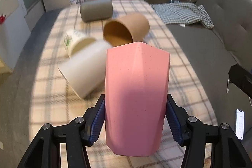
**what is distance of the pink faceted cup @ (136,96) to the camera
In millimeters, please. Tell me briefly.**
The z-distance from the camera to the pink faceted cup @ (136,96) is 86 mm.

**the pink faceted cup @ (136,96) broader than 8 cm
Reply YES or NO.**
NO.

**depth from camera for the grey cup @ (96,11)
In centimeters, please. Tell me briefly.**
Seen from the camera, the grey cup @ (96,11) lies at a depth of 32.5 cm.

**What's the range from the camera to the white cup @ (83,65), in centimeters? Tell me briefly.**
From where the picture was taken, the white cup @ (83,65) is about 17.6 cm away.

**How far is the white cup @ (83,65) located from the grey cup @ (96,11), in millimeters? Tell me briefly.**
Between the white cup @ (83,65) and the grey cup @ (96,11), the distance is 230 mm.

